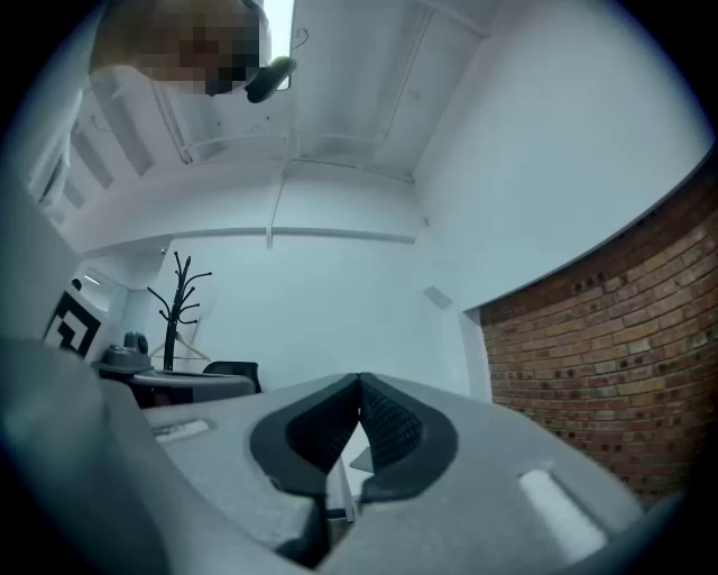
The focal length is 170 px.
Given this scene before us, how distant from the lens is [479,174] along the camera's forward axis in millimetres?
937

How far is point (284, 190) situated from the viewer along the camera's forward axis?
57.22 inches

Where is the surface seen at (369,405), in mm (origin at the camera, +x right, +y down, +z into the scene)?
(4, 72, 90)

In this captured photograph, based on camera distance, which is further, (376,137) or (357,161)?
(357,161)

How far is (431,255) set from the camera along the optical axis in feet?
4.479

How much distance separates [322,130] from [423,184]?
4.044ft

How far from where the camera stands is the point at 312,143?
5.009ft

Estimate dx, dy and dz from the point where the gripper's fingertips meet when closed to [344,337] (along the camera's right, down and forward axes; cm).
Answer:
(-11.1, 28.9, 102.2)

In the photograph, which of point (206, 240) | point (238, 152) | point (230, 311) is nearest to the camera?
point (230, 311)

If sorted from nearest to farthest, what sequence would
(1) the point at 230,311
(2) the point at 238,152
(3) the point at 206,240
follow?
(1) the point at 230,311, (3) the point at 206,240, (2) the point at 238,152

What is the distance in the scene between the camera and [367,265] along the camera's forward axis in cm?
139.0

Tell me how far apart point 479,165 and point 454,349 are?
1389 millimetres

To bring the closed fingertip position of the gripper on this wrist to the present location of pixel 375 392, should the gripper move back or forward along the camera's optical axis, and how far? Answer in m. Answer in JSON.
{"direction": "back", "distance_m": 0.021}

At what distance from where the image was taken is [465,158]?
3.400 feet

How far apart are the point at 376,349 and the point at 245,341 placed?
2.950 feet

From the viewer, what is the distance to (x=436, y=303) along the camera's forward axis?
1.354 meters

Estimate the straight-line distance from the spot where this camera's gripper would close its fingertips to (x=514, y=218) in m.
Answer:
1.186

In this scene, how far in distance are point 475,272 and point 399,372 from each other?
2.897 ft

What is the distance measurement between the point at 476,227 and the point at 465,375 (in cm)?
107.0

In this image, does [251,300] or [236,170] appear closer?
[251,300]

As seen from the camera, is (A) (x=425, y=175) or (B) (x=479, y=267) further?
(A) (x=425, y=175)

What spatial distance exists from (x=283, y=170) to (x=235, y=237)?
0.942m

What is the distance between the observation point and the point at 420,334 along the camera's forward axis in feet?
4.069

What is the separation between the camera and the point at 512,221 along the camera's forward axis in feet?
2.512

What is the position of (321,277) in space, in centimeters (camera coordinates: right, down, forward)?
(-31.1, -7.2, 126.6)

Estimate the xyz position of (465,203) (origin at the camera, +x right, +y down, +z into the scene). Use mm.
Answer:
(796, -648, 1121)

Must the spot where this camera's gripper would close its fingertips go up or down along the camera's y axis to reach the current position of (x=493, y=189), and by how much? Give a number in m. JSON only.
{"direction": "up", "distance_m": 0.696}
